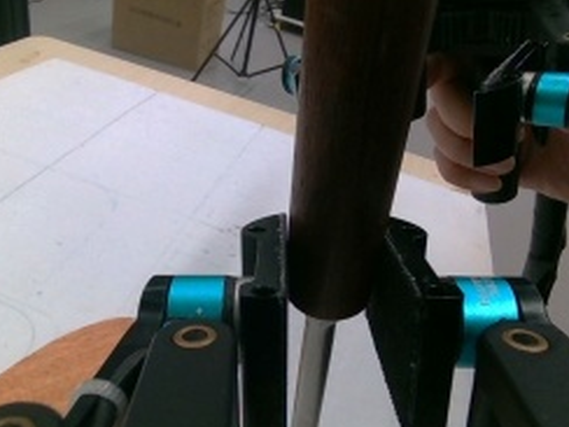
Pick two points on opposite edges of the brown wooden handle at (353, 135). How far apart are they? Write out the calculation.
True size ≈ 1.7 cm
Opposite edges: (296, 131), (403, 139)
Size in pixels = √((403 - 296)² + (139 - 131)²) = 107 px
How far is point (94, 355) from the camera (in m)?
0.27
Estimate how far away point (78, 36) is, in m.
2.29
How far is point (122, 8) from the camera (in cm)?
215.8
